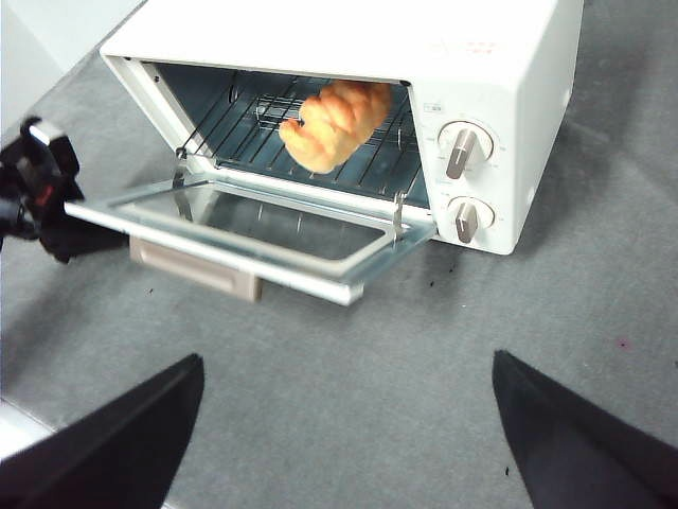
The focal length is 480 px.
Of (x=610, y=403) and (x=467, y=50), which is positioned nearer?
(x=467, y=50)

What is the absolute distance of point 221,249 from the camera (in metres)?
0.343

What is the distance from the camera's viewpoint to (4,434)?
18.12 inches

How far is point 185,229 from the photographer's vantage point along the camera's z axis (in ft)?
1.274

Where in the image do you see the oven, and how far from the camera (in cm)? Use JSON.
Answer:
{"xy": [498, 64], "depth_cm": 27.7}

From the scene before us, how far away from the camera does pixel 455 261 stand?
17.50 inches

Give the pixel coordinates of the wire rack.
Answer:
(266, 111)

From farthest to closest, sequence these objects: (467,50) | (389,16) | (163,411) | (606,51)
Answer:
(606,51)
(389,16)
(467,50)
(163,411)

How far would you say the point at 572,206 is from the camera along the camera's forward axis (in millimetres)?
445

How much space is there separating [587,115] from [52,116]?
2.568 ft

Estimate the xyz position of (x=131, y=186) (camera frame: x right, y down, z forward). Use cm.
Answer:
(-28.1, -8.7, 62.5)

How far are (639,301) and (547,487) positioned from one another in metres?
0.345

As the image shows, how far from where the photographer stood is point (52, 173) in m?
0.441

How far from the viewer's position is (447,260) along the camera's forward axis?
1.467 feet

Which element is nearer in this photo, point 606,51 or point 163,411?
point 163,411

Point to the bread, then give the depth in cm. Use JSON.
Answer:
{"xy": [334, 121], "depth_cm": 37.7}

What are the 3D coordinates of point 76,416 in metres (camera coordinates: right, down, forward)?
(-0.255, 0.154, 0.452)

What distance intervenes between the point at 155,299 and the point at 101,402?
111 millimetres

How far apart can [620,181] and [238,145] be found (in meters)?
0.394

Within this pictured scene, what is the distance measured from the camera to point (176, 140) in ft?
1.659
